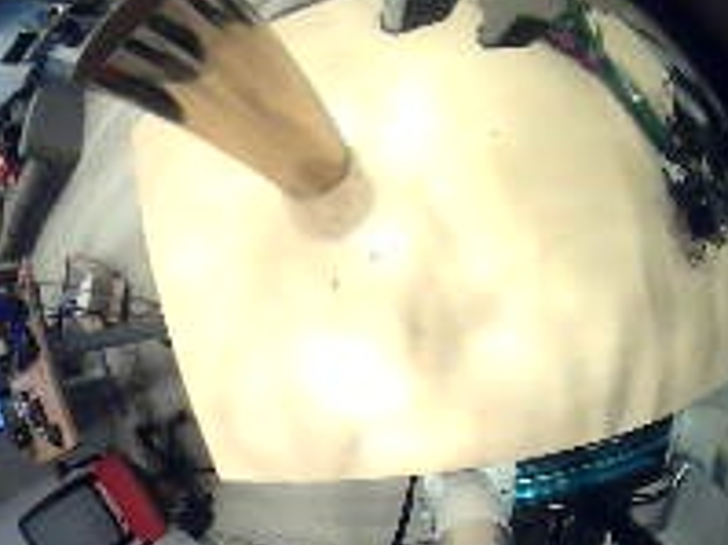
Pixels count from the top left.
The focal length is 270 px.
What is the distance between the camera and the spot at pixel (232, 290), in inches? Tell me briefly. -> The estimated depth of the spot at pixel (232, 290) from the camera is 14 inches.
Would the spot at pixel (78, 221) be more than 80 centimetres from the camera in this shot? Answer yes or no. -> Yes.
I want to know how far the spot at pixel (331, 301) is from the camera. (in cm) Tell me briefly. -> The distance between the lens and the spot at pixel (331, 301) is 34 centimetres.
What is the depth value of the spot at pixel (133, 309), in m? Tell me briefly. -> From the lens, the spot at pixel (133, 309) is about 1.27 metres away.
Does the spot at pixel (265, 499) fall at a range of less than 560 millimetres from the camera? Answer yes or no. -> No.
